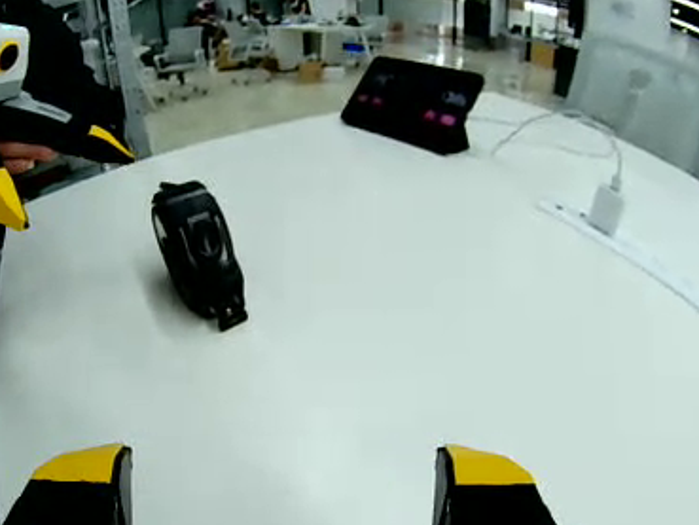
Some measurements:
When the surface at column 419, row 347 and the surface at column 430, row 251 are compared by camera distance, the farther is the surface at column 430, row 251.
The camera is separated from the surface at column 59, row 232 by 38.4 centimeters.
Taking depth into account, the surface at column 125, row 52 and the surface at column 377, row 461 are 104.6 centimeters apart.
